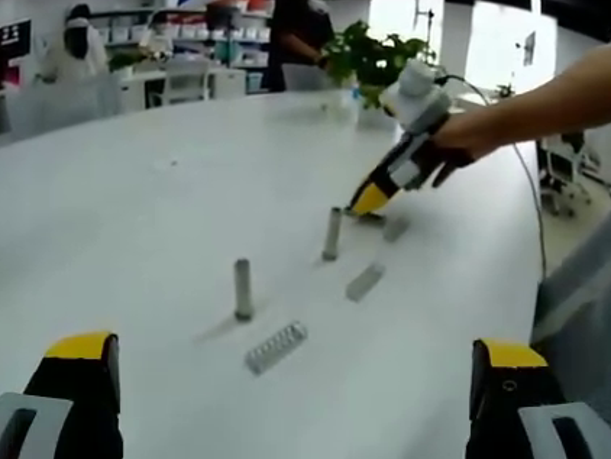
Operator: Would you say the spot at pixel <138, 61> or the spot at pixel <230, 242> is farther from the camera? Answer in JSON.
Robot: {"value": "spot at pixel <138, 61>"}
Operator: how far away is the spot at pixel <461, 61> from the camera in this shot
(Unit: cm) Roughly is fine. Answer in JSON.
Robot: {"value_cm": 376}
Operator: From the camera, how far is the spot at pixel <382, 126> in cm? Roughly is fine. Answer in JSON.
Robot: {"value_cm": 87}
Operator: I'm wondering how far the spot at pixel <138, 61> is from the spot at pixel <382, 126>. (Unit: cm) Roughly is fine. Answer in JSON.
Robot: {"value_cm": 312}
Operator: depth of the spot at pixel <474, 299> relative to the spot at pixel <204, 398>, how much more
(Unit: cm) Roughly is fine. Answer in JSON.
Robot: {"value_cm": 10}
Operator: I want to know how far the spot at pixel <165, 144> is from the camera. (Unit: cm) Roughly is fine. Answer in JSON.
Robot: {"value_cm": 62}
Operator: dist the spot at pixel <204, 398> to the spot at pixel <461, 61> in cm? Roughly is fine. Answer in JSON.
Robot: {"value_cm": 510}
